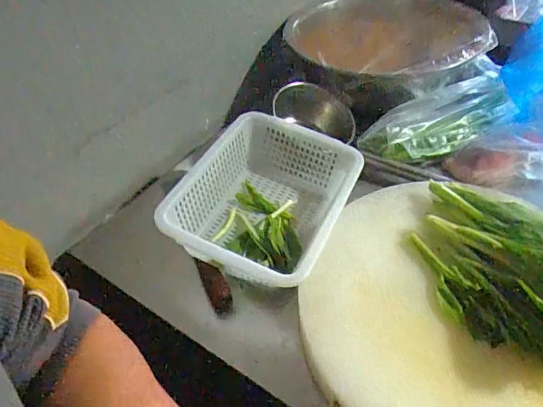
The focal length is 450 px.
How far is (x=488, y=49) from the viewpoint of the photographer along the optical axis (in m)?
0.906

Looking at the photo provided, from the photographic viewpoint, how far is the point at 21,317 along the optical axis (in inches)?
10.46

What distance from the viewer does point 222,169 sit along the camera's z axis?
0.727 meters

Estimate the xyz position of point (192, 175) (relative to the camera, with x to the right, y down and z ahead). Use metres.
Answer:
(-0.116, -0.041, 0.661)

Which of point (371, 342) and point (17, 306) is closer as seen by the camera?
point (17, 306)

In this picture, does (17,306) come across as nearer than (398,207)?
Yes

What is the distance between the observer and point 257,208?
0.750 metres

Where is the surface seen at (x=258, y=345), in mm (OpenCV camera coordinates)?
(-19, 206, 648)

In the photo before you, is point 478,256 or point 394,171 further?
point 394,171

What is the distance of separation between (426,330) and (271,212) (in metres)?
0.299

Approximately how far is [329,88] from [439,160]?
0.248m

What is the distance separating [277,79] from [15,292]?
2.904ft

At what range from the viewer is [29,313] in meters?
0.271

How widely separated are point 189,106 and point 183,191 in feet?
1.168

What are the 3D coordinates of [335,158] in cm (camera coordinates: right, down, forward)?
(10.7, -7.5, 75.0)

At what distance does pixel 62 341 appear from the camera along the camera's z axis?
0.293 metres

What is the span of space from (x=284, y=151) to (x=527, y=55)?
529 mm

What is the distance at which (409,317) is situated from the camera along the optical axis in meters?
0.566

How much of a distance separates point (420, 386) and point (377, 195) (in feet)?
0.933

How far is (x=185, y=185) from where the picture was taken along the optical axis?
0.649 meters

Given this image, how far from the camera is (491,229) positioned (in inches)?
23.81

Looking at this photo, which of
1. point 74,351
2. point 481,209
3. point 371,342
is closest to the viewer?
point 74,351

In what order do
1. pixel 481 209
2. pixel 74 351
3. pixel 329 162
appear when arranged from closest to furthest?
pixel 74 351, pixel 481 209, pixel 329 162
